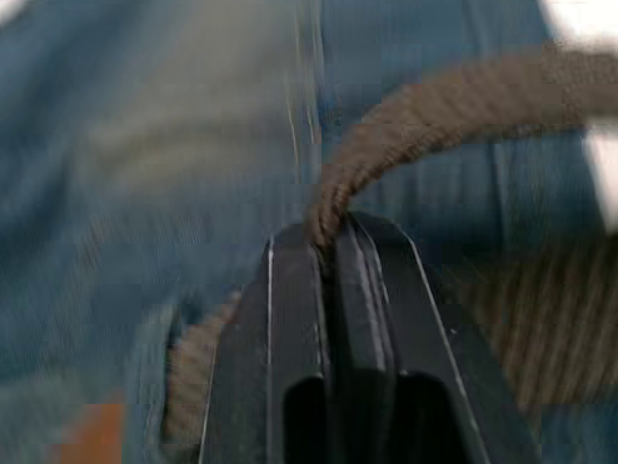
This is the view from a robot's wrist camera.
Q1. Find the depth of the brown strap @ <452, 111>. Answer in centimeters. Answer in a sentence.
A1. I'd estimate 7.5 cm.

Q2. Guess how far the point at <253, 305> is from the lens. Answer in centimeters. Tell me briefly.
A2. 6.8 cm from the camera.

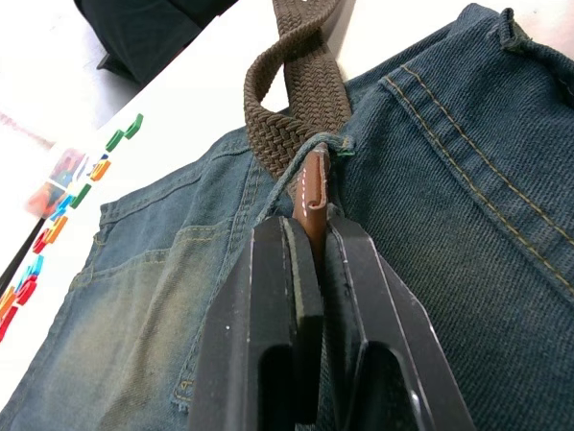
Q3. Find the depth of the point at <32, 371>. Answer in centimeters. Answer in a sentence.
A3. I'd estimate 31.1 cm.

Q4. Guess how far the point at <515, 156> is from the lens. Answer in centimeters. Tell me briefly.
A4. 9.7 cm from the camera.

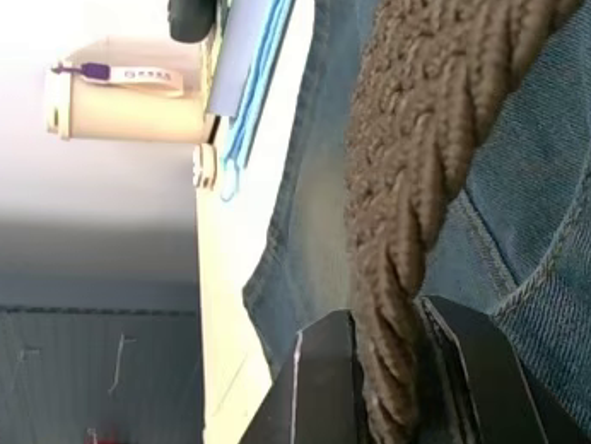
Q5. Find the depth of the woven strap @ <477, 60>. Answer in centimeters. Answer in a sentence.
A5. I'd estimate 6.5 cm.

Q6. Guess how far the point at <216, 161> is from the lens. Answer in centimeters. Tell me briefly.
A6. 81.1 cm from the camera.

